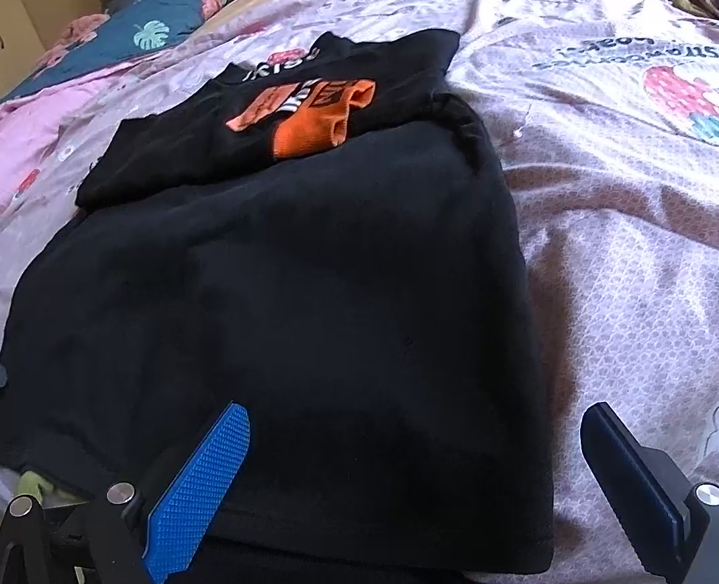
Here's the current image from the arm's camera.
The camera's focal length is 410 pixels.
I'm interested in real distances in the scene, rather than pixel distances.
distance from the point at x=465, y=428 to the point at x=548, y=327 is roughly 2.1 in
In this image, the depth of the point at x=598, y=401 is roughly 5.0 in.
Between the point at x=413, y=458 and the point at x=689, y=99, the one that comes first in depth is the point at x=413, y=458.
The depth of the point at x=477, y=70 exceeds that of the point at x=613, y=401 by 7.1 in.
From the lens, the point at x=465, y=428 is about 5.6 in away.
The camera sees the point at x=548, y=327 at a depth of 6.0 in.
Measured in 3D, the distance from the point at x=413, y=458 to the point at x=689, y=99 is 12.7 in.
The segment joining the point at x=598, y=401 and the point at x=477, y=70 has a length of 11.5 in.
